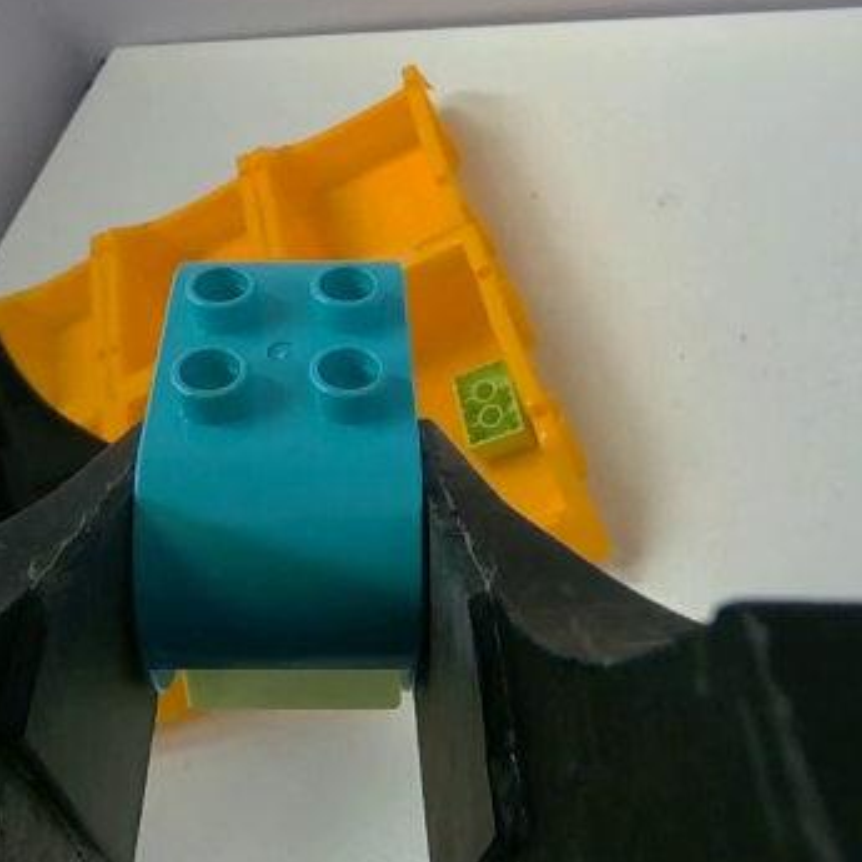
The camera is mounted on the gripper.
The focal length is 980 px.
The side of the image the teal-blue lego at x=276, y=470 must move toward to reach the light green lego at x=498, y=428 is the right.
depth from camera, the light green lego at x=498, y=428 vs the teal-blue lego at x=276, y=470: farther
